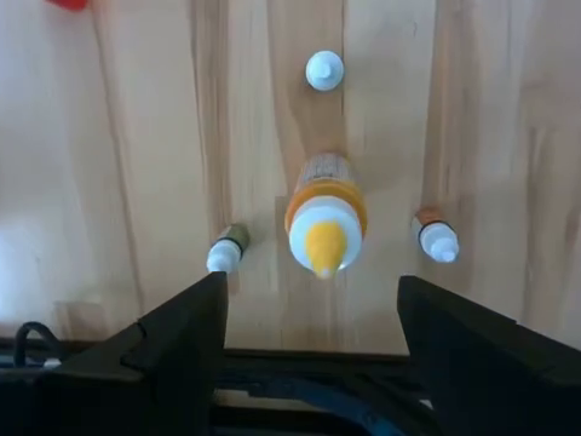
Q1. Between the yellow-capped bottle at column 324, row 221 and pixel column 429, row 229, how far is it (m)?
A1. 0.093 m or so.

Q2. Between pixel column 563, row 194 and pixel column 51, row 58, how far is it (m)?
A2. 0.308 m or so.

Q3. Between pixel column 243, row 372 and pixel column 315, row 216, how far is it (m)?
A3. 0.162 m or so.

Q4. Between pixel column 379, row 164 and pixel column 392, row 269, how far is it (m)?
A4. 0.069 m or so.

